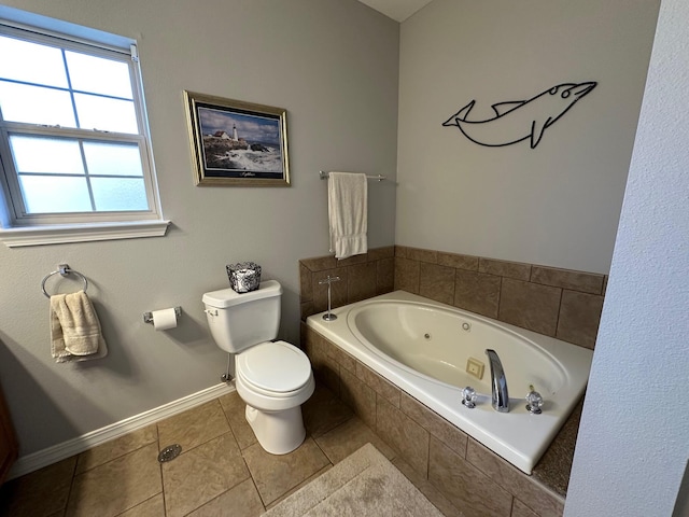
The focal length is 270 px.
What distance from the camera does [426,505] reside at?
3.82 ft

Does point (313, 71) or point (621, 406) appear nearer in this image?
point (621, 406)

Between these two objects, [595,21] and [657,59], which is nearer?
[657,59]

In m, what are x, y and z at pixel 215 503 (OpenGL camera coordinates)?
(-0.56, -1.07, -1.20)

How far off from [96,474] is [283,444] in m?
0.90

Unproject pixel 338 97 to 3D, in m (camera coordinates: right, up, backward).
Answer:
(-0.04, 1.14, -1.96)

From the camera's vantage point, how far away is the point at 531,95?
61.4 inches

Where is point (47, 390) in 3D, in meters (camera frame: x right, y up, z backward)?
(-1.45, -0.64, -1.34)

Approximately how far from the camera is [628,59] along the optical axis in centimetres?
125

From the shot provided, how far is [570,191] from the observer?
1486 mm

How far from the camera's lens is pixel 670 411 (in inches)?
19.6

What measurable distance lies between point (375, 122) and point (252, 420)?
2224 millimetres

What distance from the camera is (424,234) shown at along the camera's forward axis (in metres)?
2.27

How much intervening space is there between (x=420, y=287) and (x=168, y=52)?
7.26ft

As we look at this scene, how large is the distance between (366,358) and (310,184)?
1.20 metres

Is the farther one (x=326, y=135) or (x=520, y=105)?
(x=326, y=135)

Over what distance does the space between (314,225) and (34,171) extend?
4.72 feet

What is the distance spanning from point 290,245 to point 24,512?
5.61 feet

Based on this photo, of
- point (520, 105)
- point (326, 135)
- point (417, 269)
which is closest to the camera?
point (520, 105)

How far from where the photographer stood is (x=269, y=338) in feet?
5.69

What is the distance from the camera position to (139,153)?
1487 millimetres

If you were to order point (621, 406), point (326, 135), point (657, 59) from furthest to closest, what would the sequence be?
1. point (326, 135)
2. point (621, 406)
3. point (657, 59)

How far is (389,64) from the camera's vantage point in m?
2.17
